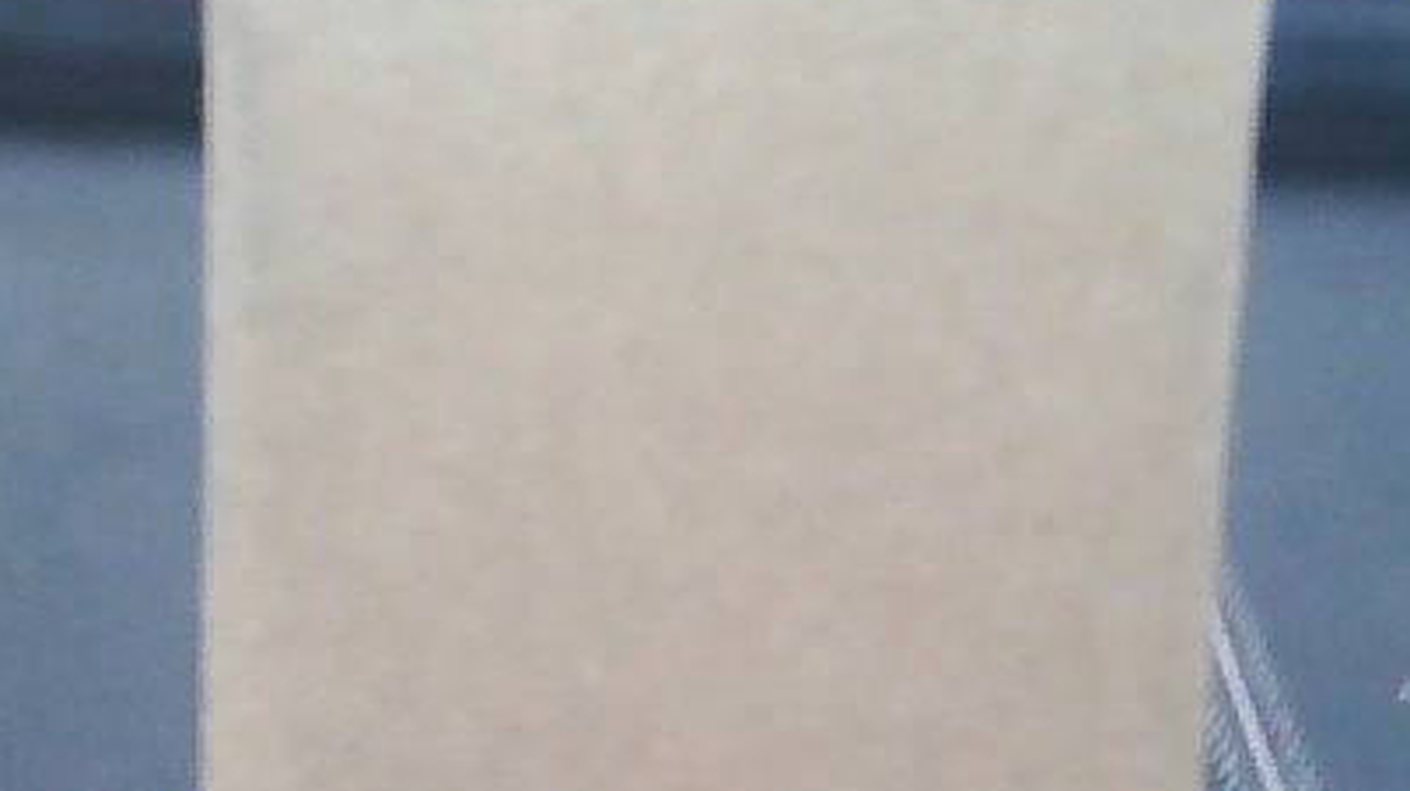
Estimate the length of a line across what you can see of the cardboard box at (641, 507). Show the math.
Real size ≈ 4.8 cm
Edge pixels: (208, 507), (1219, 507)
Size in pixels = 1219 - 208 = 1011 px
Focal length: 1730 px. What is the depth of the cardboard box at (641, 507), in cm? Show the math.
Depth = focal length * real size / size in pixels = 1730 * 4.8 / 1011 = 8.2 cm
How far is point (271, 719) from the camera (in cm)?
8.2
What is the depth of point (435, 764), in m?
0.082
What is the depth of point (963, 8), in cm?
8.0
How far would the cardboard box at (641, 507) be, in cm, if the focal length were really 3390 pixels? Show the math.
Depth = focal length * real size / size in pixels = 3390 * 4.8 / 1011 = 16.1 cm
